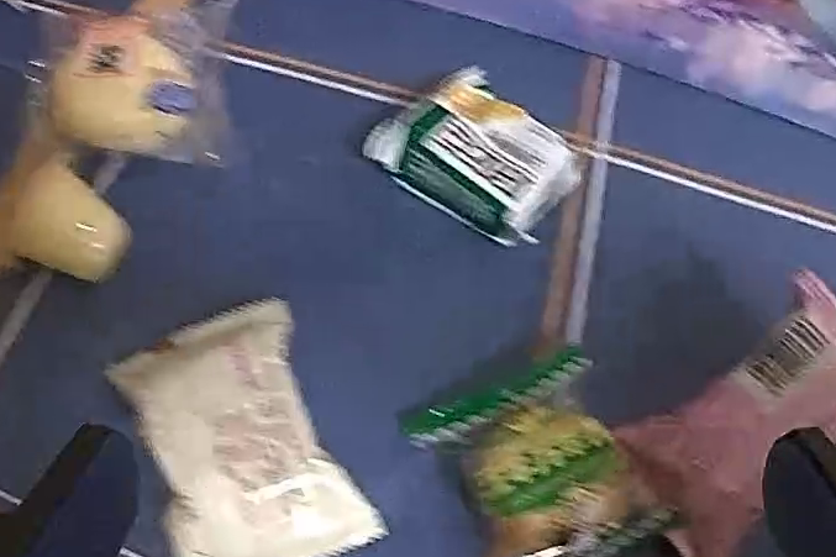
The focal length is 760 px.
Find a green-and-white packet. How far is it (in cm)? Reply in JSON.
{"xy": [476, 156], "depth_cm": 29.8}
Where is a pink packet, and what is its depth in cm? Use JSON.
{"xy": [747, 434], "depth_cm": 22.9}
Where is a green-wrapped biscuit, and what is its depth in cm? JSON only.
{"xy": [543, 471], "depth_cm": 23.0}
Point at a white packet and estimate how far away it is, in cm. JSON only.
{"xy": [247, 446], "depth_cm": 22.4}
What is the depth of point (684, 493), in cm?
23.1
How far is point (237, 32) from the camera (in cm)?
36.2
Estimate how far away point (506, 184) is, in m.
0.293
